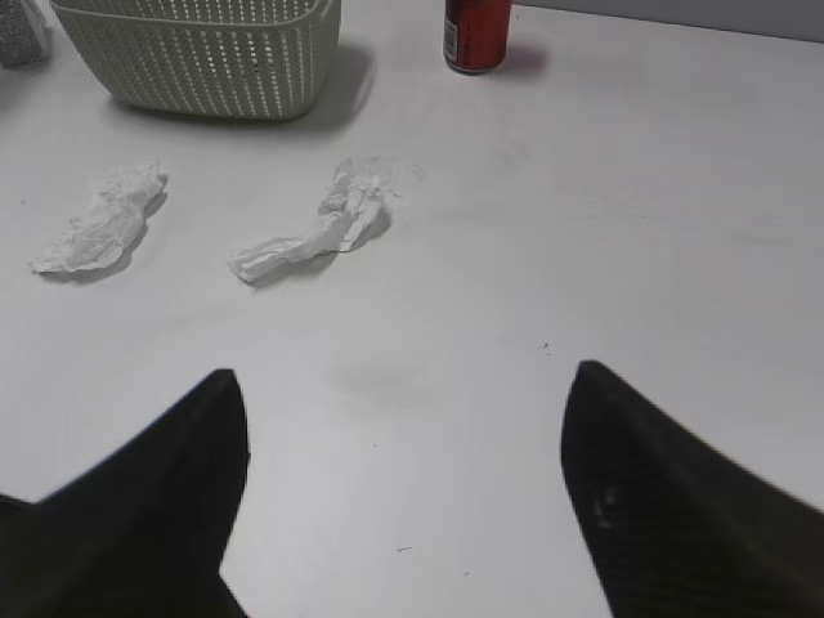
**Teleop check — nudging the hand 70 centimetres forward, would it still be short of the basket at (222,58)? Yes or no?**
No

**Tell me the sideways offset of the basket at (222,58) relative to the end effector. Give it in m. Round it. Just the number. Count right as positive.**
-0.13

